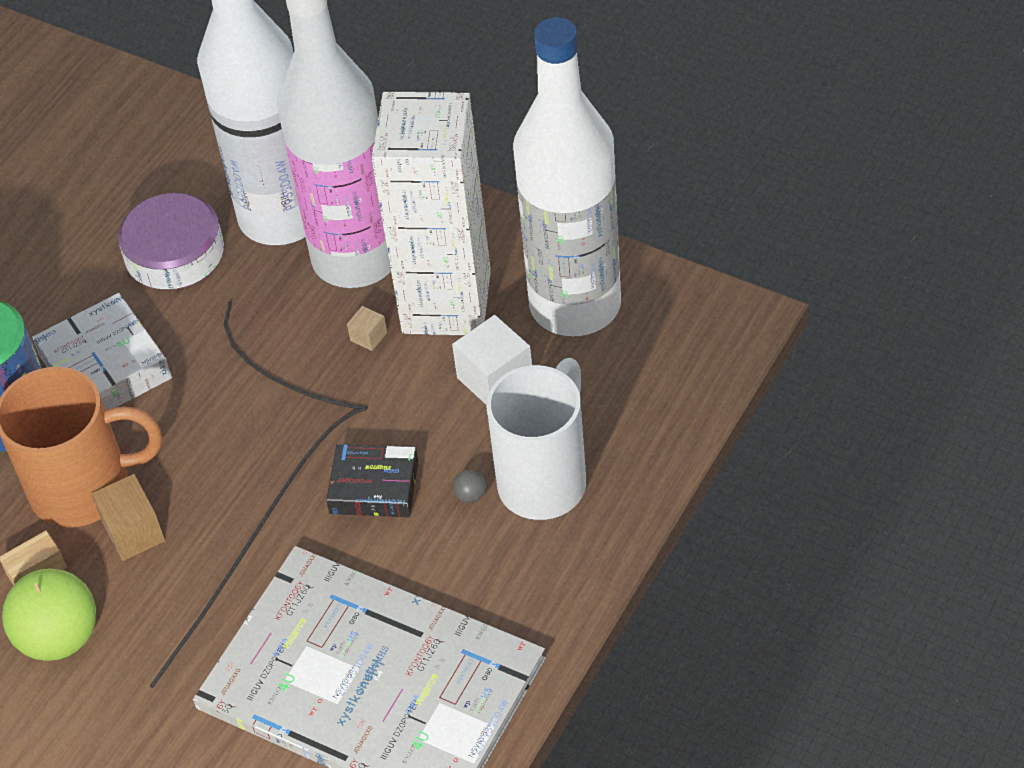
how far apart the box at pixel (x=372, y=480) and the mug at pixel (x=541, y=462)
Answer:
0.15 meters or so.
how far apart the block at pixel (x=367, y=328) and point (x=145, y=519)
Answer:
0.25 meters or so.
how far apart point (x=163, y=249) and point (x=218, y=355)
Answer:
0.11 meters or so.
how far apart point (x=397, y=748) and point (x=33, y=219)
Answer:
0.63 meters or so.
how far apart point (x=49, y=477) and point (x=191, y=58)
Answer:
1.68 meters or so.
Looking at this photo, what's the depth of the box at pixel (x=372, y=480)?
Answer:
I'd estimate 1.69 meters.
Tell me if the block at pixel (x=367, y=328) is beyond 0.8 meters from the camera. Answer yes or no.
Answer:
Yes.
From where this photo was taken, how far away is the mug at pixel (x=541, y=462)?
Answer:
Close to 1.62 meters.
